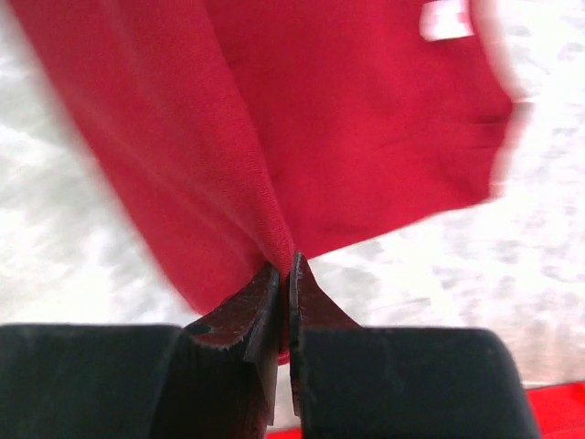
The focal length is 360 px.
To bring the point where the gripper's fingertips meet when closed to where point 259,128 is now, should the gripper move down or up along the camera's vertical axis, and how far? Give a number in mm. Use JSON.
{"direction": "up", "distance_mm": 76}

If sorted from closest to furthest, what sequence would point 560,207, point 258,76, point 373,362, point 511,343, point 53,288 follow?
1. point 373,362
2. point 258,76
3. point 53,288
4. point 560,207
5. point 511,343

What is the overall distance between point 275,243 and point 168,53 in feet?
0.415

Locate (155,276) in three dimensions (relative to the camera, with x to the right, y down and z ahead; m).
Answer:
(-0.102, 0.042, 0.255)

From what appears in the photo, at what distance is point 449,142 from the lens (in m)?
0.275

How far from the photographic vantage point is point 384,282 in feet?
0.986

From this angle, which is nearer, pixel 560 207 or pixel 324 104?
pixel 324 104

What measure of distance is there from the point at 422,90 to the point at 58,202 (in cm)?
25.7

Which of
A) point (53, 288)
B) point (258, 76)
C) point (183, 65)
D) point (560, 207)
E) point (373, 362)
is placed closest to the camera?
point (373, 362)

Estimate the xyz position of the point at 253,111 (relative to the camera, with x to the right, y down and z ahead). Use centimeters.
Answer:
(-2.9, -6.7, 22.7)

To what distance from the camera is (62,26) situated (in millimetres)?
193

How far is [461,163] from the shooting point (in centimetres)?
28.3

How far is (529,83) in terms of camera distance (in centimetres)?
28.0

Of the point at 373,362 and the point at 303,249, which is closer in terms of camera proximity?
the point at 373,362

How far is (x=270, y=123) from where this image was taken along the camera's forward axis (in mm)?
231

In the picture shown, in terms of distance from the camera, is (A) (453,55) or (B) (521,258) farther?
(B) (521,258)

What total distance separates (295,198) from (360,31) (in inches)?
4.49

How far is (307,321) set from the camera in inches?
3.16

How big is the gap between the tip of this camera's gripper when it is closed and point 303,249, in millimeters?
122

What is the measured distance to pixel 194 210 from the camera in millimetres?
215

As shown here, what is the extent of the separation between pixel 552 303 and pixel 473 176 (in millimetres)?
174

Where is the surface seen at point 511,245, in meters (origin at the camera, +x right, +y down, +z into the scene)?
(0.191, 0.025, 0.321)

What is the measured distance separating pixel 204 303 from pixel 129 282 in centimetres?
5.7

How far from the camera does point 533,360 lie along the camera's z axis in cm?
37.0

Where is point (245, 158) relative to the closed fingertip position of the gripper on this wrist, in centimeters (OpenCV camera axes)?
(-2.6, -5.3, 6.1)

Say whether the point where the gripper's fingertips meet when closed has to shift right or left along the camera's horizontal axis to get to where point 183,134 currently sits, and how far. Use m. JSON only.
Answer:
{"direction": "left", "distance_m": 0.060}

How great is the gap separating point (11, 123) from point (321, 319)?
23.2 cm
